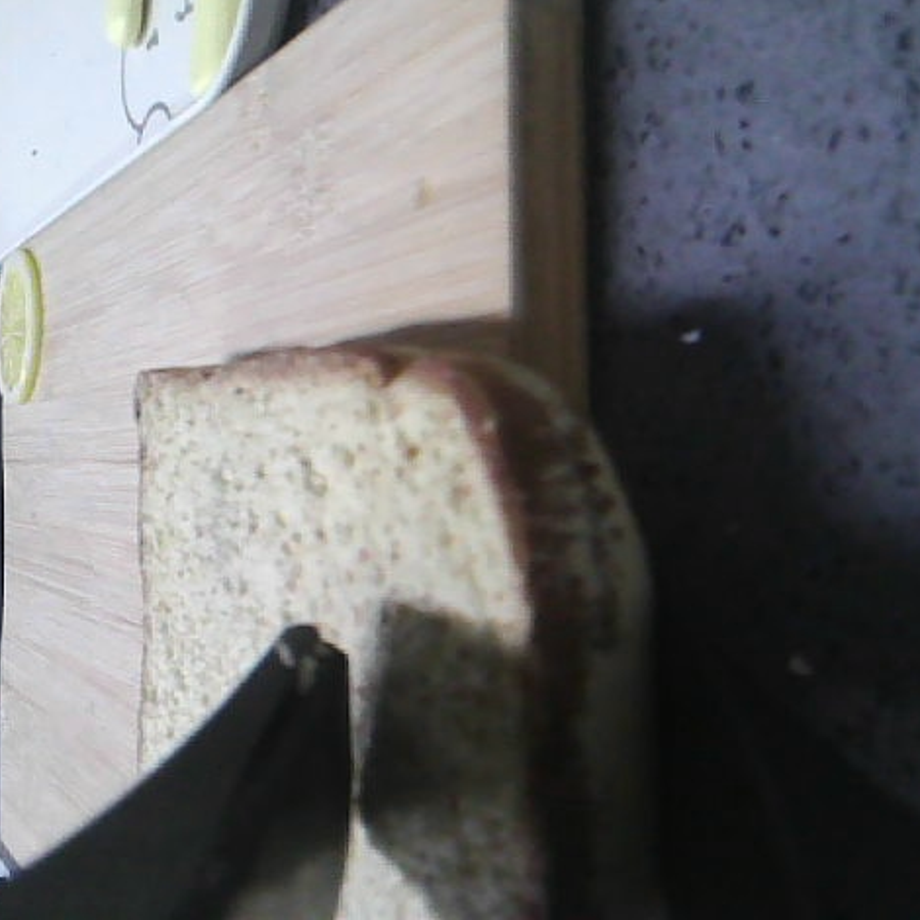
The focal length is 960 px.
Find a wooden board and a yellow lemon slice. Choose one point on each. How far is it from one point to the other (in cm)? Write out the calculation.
Wooden board: at (382, 181), depth ~ 17.4 cm
Yellow lemon slice: at (22, 318), depth ~ 35.7 cm
Difference in the image plane ~ 14.8 cm
Depth difference = 35.7 - 17.4 = 18.3 cm
Total distance = sqrt(difference in the image plane**2 + depth difference**2) = sqrt(14.8**2 + 18.3**2) = 23.5 cm
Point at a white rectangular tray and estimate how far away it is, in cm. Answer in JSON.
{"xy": [51, 106], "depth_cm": 39.6}
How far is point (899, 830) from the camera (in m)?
0.070
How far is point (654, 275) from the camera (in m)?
0.145
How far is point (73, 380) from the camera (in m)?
0.320
